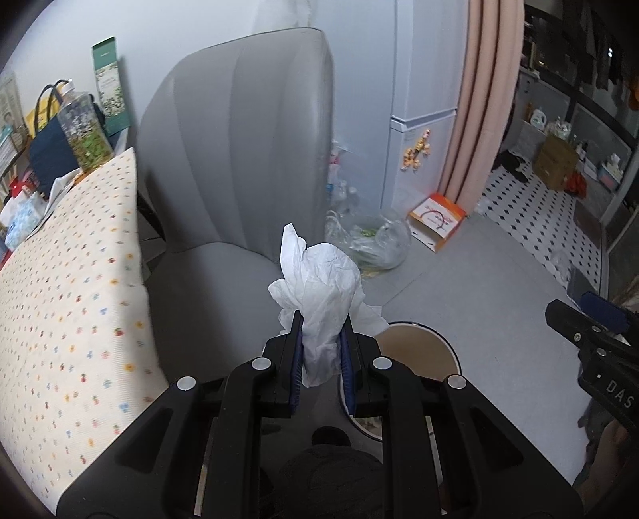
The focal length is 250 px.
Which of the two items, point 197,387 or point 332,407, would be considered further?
point 332,407

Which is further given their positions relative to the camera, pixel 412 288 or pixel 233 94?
pixel 412 288

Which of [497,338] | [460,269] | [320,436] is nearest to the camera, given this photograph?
[320,436]

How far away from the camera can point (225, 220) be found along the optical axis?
0.539 m

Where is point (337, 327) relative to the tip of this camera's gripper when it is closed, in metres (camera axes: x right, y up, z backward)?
(0.009, 0.002, 0.021)

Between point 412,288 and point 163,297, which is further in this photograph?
point 412,288

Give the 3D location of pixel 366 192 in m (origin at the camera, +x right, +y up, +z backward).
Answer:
(0.202, 0.272, -1.025)

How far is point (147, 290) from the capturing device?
0.497 metres

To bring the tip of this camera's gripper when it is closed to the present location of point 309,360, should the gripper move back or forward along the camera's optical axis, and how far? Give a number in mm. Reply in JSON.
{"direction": "back", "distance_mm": 24}

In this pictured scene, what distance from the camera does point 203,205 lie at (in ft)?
1.711

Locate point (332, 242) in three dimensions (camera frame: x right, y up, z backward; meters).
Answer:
(0.048, 0.048, -0.888)

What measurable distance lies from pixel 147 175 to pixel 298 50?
43.4cm

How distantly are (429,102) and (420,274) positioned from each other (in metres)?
0.703

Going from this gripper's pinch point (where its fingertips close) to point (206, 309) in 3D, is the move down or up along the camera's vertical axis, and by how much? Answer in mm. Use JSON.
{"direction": "down", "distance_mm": 78}

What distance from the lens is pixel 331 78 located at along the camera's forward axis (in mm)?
256

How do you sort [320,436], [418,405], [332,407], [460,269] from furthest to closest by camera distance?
[460,269] > [332,407] > [320,436] > [418,405]

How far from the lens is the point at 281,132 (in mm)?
308

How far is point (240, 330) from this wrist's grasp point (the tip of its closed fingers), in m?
0.365

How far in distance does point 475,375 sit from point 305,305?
3.127ft

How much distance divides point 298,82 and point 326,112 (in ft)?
0.203

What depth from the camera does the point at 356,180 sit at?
1.035 m

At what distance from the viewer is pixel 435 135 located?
835mm

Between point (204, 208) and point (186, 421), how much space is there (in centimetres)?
55.6

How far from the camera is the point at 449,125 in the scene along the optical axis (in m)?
0.865

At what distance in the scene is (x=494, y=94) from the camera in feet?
2.071

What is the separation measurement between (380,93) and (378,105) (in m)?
0.049

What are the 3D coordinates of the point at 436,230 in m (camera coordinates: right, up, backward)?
(0.525, 0.111, -1.009)
